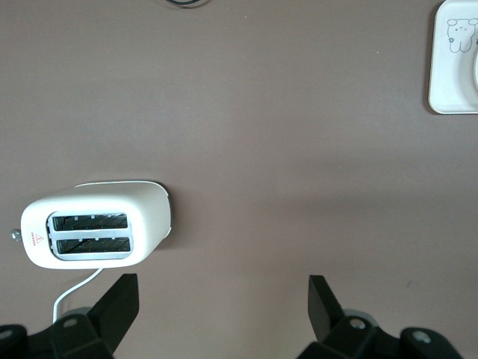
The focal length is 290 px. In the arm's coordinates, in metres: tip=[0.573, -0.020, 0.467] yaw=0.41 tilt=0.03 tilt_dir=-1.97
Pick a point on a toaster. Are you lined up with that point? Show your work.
Toaster: at (92, 224)
Where the gripper would land: (242, 187)
Gap right in the image ≈ -0.268 m
Gap up in the image ≈ -0.047 m
Image right, in the arm's axes = (cos(yaw), sin(yaw)) = (cos(0.41), sin(0.41)) = (0.917, 0.399)
Image up, in the arm's axes = (-sin(yaw), cos(yaw)) = (-0.399, 0.917)
Move = gap right × image right + gap up × image up = -0.268 × (0.917, 0.399) + (-0.047) × (-0.399, 0.917) = (-0.227, -0.150) m
Target = tip + move = (0.573, -0.020) + (-0.227, -0.150) = (0.346, -0.170) m
Length of the move = √((-0.227)² + (-0.150)²) = 0.272 m
Lined up (within 0.02 m)? 0.272 ≥ 0.02, so no
